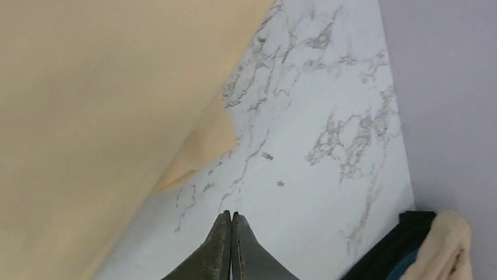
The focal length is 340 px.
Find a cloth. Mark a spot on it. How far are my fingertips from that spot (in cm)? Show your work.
Where the fingertips would meet: at (232, 223), depth ≈ 14.9 cm
Cloth: at (408, 235), depth ≈ 35.8 cm
Ahead = object depth − fingertip depth = 35.8 − 14.9 = 20.9 cm
Right of the fingertips ≈ 18.3 cm
Down from the fingertips ≈ 4.2 cm
Total distance = √(ahead² + right² + down²) = √(20.9² + 18.3² + 4.2²) = 28.1 cm
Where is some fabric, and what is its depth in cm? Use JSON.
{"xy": [93, 66], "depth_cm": 14.1}
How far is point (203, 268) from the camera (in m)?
0.089
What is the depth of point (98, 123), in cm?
14.7
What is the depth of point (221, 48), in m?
0.175
